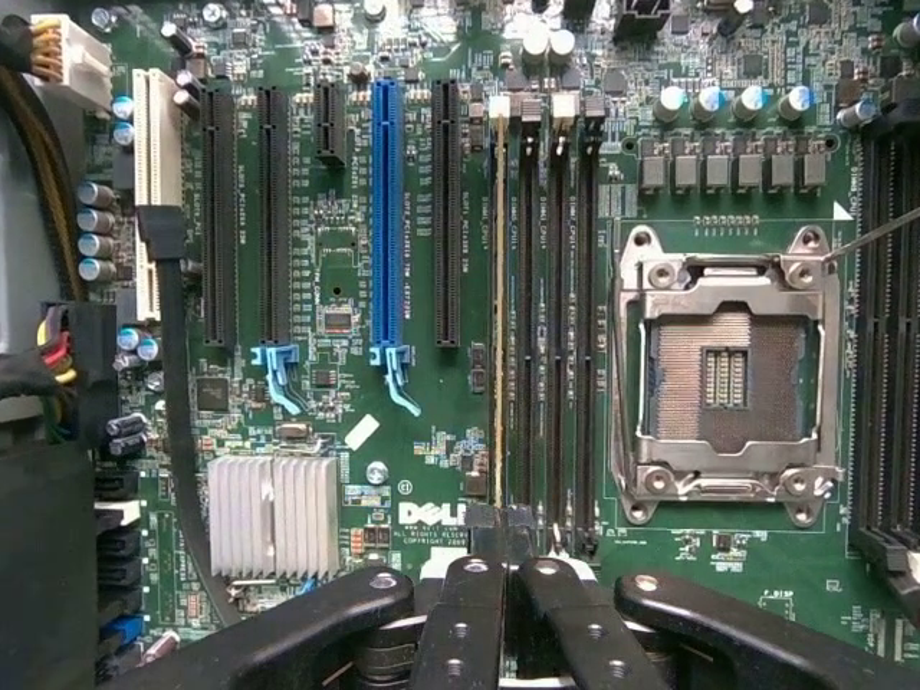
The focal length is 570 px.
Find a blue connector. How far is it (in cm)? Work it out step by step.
Pixel: (388, 351)
Edges: (377, 81), (396, 402)
Apparent size = sqrt((396 - 377)^2 + (402 - 81)^2) = 322 px
True size ≈ 11.0 cm
Distance from the camera = focal length * true size / apparent size = 570 * 11.0 / 322 = 19.5 cm
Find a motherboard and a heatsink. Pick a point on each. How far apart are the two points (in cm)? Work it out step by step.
Motherboard: pixel (509, 243), depth ≈ 19.9 cm
Heatsink: pixel (273, 506), depth ≈ 20.3 cm
Gap across the image ≈ 12.6 cm
Depth gap = 20.3 - 19.9 = 0.4 cm
Distance = sqrt(gap across the image^2 + depth gap^2) = sqrt(12.6^2 + 0.4^2) = 12.6 cm
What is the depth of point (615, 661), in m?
0.077
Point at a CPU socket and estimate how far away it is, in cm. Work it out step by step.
Pixel: (726, 344)
Edges: (726, 256), (726, 500)
Apparent size = 500 - 256 = 244 px
True size ≈ 8.3 cm
Distance from the camera = focal length * true size / apparent size = 570 * 8.3 / 244 = 19.4 cm
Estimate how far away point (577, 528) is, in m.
0.198
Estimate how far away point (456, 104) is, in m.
0.193
